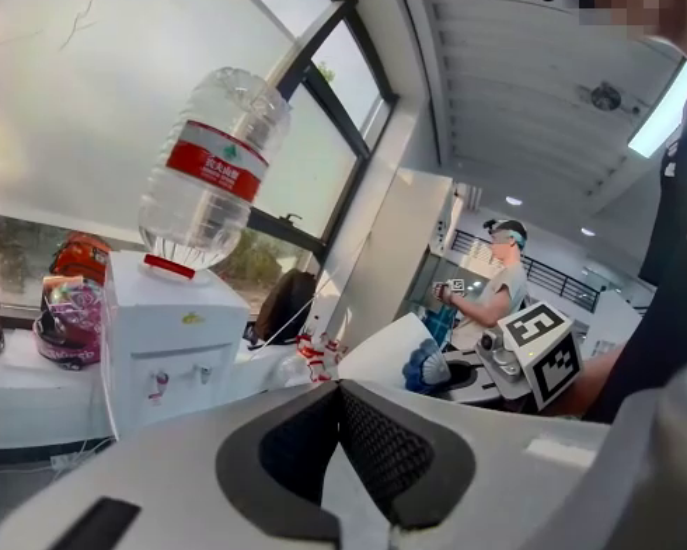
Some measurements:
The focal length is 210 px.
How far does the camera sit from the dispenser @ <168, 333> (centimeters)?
Close to 33.4 cm.
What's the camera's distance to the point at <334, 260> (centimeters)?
I'd say 162.0 cm.
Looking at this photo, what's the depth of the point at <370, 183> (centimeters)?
The point at <370, 183> sits about 156.8 cm away.
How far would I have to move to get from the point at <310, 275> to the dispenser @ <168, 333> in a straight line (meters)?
roughly 1.031 m
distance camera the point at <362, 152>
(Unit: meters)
Its depth is about 1.509 m.
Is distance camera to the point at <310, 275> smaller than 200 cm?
Yes
